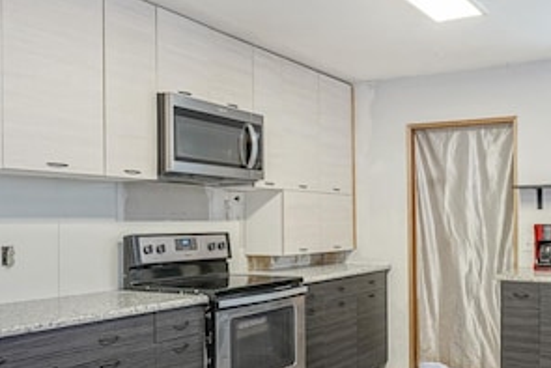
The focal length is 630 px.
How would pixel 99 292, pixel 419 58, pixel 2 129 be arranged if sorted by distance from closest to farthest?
pixel 2 129 < pixel 99 292 < pixel 419 58

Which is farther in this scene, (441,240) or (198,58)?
(441,240)

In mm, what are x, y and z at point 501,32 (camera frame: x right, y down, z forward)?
(1370, -919, 3718)

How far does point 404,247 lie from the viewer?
492 cm

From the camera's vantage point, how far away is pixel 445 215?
15.9 feet

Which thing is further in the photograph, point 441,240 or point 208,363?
point 441,240

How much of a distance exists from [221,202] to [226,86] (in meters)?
0.77

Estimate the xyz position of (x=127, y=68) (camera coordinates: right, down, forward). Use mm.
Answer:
(-683, -546, 3252)

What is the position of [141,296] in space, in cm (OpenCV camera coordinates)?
(-63, 54, 315)

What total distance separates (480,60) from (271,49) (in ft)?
4.87

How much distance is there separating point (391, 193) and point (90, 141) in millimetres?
2663

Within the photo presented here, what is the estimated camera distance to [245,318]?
327cm

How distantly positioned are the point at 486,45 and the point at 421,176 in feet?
4.19

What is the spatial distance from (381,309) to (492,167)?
1.41 metres

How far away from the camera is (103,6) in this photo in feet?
10.4

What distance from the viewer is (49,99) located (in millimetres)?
2897

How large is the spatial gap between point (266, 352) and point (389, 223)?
1.98 meters

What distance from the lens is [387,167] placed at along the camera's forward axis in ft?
16.6

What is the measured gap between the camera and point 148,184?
3688 mm

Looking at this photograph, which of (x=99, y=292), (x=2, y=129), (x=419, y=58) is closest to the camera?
(x=2, y=129)

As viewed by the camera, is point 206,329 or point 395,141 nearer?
point 206,329

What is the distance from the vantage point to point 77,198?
10.9 ft

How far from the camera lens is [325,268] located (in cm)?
477
